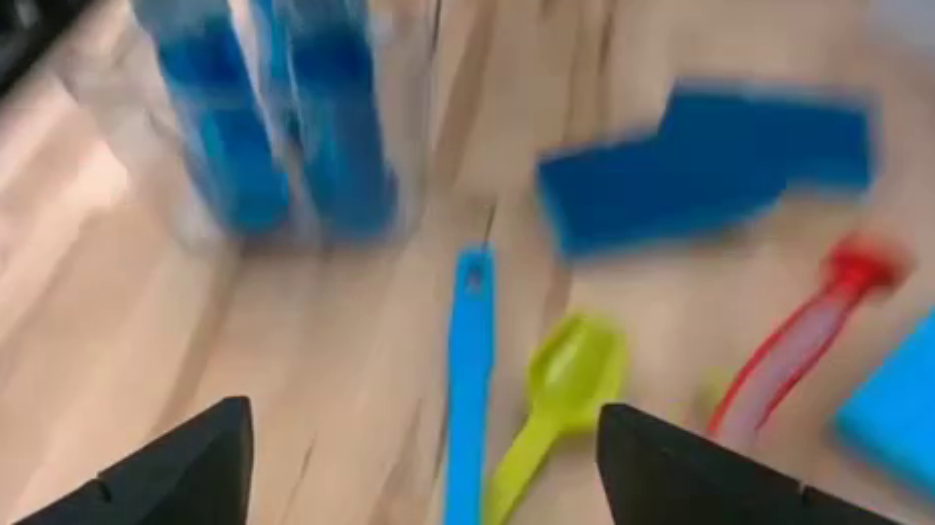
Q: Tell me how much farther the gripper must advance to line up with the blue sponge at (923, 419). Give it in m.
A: 0.12m forward.
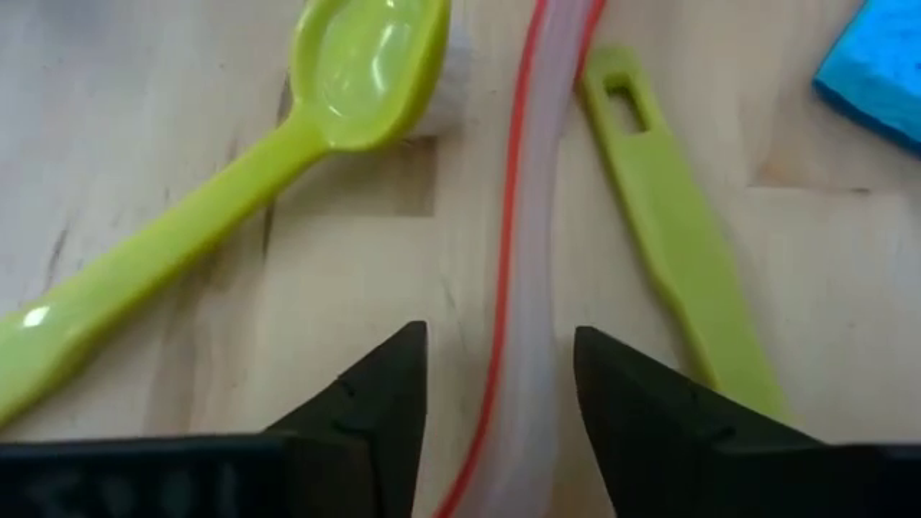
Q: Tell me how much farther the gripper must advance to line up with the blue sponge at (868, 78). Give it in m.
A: 0.04m forward.
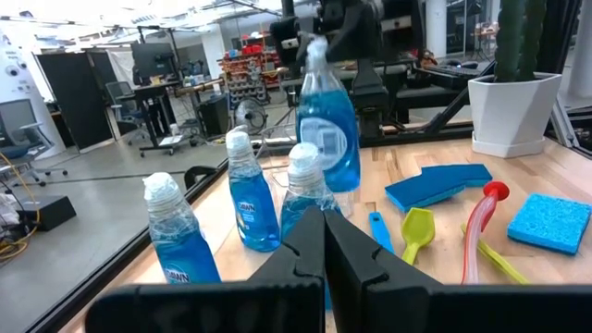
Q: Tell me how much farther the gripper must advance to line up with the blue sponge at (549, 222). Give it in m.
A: 0.20m forward.
